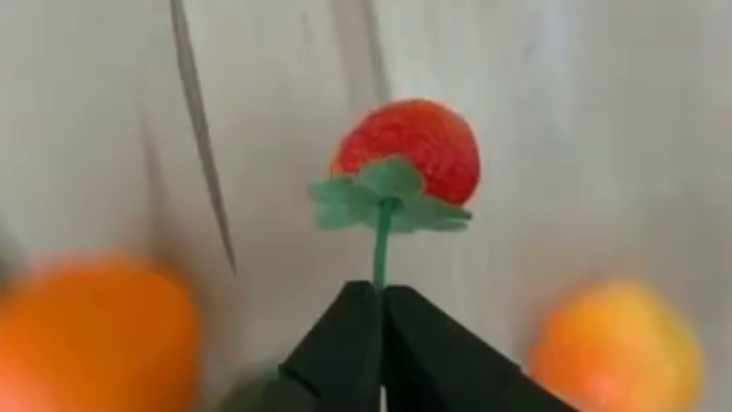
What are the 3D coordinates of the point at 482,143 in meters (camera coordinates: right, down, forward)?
(0.026, -0.015, 0.158)

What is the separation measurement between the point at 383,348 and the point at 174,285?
2.57 inches

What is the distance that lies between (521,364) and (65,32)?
0.131 meters

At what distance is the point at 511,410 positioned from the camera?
67 mm

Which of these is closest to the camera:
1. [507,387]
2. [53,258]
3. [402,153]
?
[507,387]

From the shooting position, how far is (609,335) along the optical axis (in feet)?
0.461

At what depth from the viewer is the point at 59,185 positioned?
151 mm

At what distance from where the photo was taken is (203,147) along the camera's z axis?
153 millimetres

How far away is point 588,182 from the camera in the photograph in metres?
0.161

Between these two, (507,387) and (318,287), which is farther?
(318,287)

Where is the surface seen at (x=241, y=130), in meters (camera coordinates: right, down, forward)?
(-0.029, -0.017, 0.154)

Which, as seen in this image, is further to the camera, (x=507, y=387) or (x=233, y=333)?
(x=233, y=333)

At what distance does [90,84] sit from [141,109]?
0.042ft

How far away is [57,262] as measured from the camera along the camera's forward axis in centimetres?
15.2

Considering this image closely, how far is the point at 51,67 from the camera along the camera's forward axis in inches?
5.88

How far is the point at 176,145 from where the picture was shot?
0.153 metres

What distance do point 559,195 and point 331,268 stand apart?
56 mm

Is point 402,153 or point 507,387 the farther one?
point 402,153

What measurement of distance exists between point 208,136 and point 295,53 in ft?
0.091

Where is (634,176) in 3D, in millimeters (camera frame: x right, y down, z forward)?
(62, -7, 162)

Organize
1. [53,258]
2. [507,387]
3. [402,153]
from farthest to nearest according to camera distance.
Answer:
[53,258] > [402,153] > [507,387]

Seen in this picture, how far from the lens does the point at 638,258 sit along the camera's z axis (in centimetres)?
16.3

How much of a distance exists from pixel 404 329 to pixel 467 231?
7.4 centimetres
